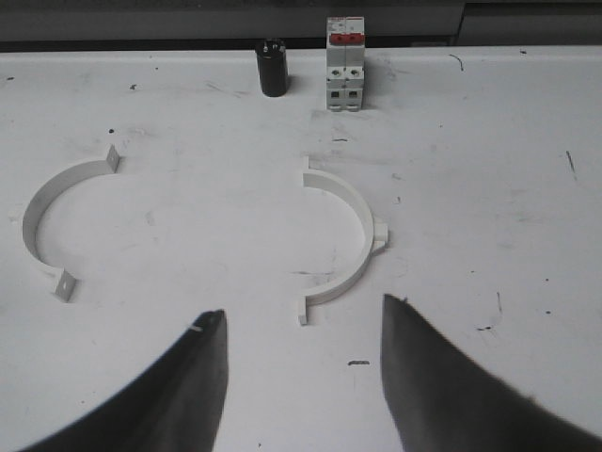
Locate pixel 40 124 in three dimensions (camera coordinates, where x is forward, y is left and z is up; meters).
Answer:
(0.491, 0.270, 0.095)

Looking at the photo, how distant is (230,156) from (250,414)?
236 mm

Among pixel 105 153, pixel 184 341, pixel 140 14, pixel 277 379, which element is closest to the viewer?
pixel 184 341

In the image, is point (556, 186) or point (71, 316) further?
point (556, 186)

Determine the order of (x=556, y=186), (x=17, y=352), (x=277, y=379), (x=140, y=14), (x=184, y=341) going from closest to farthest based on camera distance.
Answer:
(x=184, y=341) < (x=277, y=379) < (x=17, y=352) < (x=556, y=186) < (x=140, y=14)

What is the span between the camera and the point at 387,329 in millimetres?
109

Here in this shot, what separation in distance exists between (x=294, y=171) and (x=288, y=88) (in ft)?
0.37

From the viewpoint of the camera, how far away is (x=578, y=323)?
34.6 centimetres

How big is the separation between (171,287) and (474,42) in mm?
418

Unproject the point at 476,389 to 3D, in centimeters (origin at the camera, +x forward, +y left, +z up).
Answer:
(7.5, -2.9, -2.8)

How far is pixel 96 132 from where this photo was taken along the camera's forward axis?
48.1cm

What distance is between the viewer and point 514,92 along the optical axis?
0.47m

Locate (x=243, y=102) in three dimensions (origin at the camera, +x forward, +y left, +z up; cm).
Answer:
(49.1, 5.8, 11.9)

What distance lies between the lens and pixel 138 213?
423 mm

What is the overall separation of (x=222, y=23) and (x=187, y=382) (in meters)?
0.51

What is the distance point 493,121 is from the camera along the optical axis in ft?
1.50

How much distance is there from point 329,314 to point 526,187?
0.691ft

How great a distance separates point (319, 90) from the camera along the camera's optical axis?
19.44 inches

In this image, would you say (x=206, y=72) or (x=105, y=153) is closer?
(x=105, y=153)

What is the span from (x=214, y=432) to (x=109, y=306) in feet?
1.01

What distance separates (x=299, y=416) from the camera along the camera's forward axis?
1.058 feet

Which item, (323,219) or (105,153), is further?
(105,153)

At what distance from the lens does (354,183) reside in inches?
16.84
